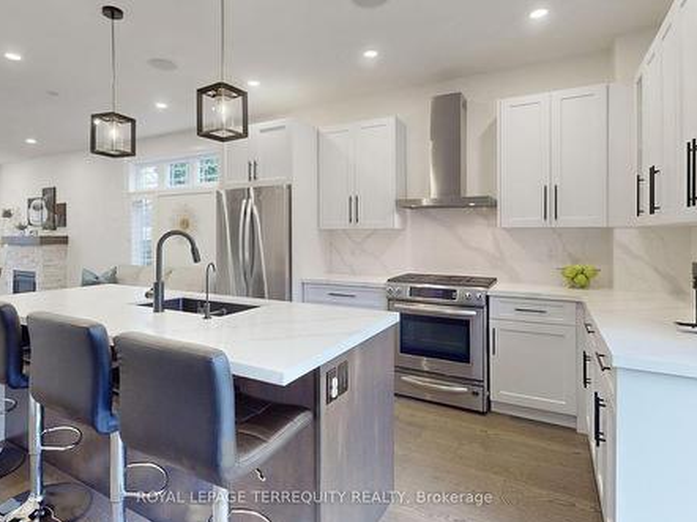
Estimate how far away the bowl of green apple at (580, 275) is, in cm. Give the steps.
Edge pixels: (560, 270), (599, 273)
True size ≈ 30.3 cm
Size in pixels = sqrt((599 - 560)^2 + (273 - 270)^2) = 39 px
Focal length ≈ 410 px
Depth = focal length * true size / size in pixels = 410 * 30.3 / 39 = 318.5 cm
